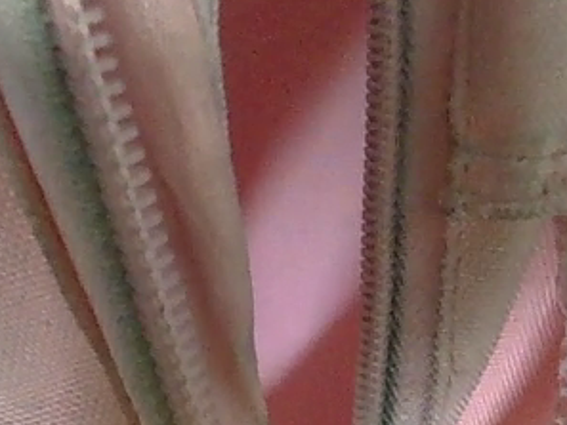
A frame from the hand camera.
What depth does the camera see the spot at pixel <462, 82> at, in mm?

87 mm.

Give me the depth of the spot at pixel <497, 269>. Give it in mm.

93 mm.

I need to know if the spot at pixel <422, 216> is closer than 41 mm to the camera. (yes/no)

No.

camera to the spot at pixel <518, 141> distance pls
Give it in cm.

9 cm.

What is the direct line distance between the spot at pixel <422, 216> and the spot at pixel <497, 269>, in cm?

1 cm.

